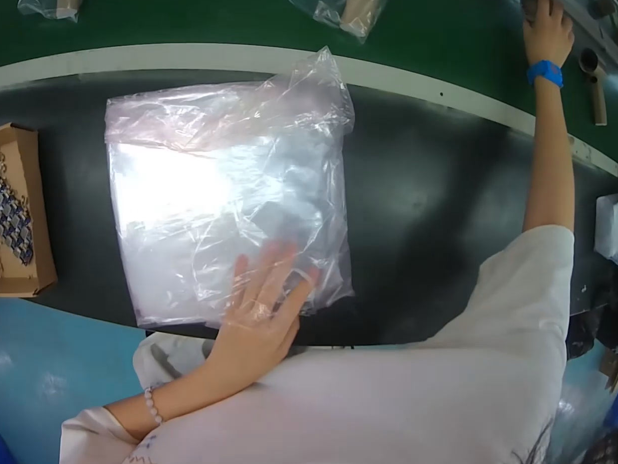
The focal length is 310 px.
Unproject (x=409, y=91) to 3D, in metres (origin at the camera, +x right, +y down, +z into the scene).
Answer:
(0.124, -0.162, 0.324)

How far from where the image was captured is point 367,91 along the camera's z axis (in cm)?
32.2

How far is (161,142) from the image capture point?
271mm

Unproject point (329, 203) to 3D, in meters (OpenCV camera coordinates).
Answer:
(0.022, -0.030, 0.325)

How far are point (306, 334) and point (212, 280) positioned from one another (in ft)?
0.44

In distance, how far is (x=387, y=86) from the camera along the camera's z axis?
321 mm

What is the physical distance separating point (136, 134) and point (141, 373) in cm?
42.7

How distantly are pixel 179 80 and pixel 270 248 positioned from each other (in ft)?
0.68

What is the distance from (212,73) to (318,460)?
0.37m

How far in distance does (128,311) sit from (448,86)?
0.48 m

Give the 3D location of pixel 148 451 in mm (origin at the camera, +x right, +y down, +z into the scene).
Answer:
(-131, 197, 192)

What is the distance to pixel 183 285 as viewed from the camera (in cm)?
31.3

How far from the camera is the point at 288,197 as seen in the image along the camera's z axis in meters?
0.32

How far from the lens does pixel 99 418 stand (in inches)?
9.99

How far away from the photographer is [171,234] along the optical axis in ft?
0.98

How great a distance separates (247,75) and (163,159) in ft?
0.41

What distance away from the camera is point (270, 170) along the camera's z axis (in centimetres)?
31.1

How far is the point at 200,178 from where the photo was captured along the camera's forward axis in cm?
29.7
